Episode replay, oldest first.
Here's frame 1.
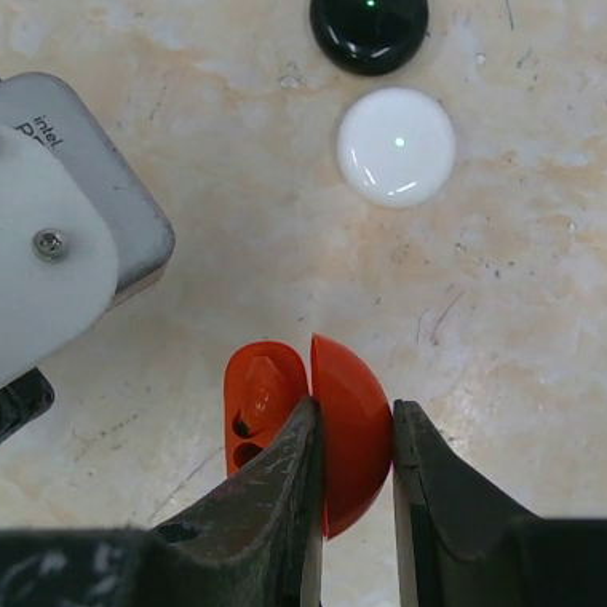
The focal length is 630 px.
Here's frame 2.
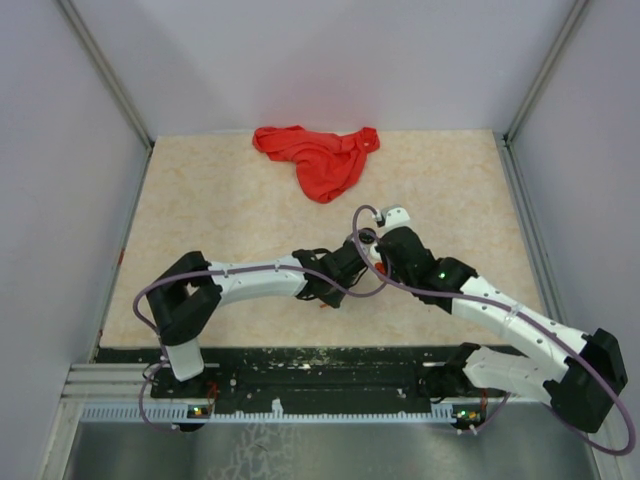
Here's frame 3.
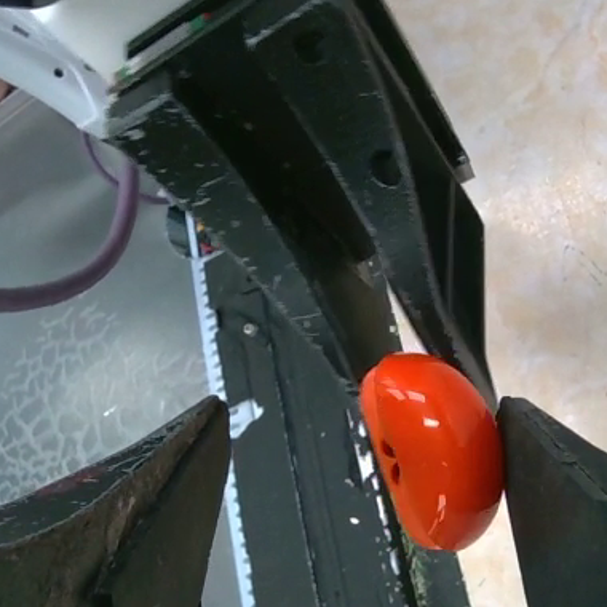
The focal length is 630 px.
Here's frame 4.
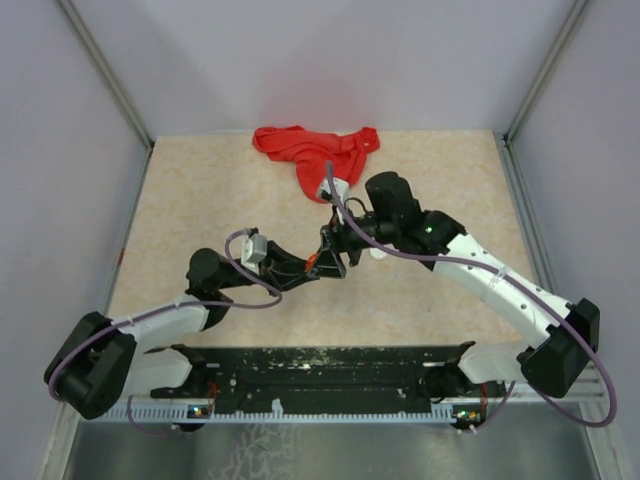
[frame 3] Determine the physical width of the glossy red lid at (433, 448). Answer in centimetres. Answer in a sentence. The span of the glossy red lid at (433, 448) from edge to edge is 3.1 cm.
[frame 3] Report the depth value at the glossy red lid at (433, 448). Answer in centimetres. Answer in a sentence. From the lens, the glossy red lid at (433, 448) is about 14.1 cm away.
